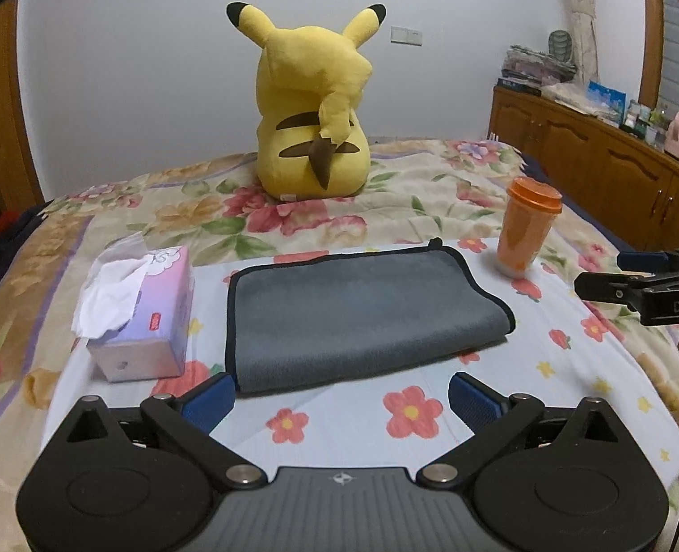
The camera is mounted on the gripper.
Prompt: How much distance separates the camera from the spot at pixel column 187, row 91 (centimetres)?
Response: 125.2

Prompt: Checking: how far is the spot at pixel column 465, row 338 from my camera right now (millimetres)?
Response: 320

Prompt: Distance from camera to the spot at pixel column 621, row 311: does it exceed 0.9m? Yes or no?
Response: no

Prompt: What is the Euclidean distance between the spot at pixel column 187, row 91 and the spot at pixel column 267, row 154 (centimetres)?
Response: 104.5

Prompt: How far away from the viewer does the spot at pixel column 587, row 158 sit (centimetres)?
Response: 111.3

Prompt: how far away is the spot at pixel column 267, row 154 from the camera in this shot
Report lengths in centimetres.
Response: 61.9

